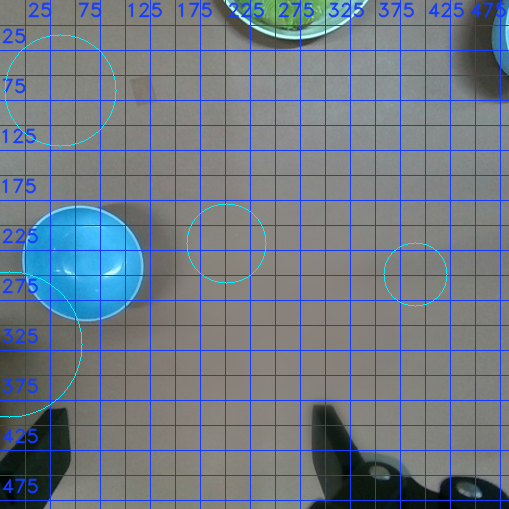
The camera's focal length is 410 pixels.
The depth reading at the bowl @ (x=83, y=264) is 50.2 cm.
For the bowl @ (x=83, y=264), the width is 13.6 cm.
